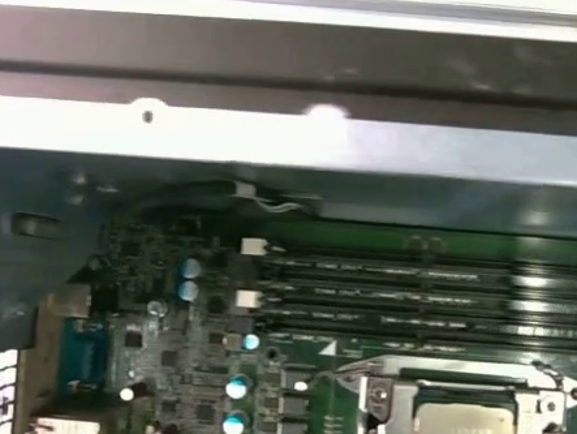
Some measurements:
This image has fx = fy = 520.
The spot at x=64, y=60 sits seventy-one millimetres from the camera.
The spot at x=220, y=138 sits sixty-nine millimetres from the camera.
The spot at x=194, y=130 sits sixty-nine millimetres from the camera.
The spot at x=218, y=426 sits two hundred ten millimetres from the camera.
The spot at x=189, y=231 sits two hundred twenty millimetres from the camera.
